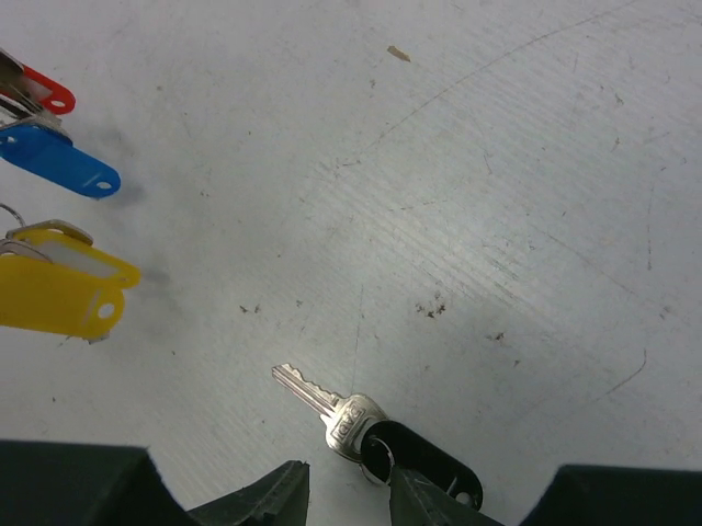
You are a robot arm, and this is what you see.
depth of the spot at [369, 256] - 0.174 meters.
depth of the spot at [191, 309] - 0.192 meters.
depth of the spot at [423, 249] - 0.168 meters.
depth of the spot at [180, 398] - 0.188 meters.
depth of the spot at [251, 83] - 0.197 meters.
depth of the spot at [128, 407] - 0.195 meters.
distance camera to the spot at [606, 341] - 0.148 meters.
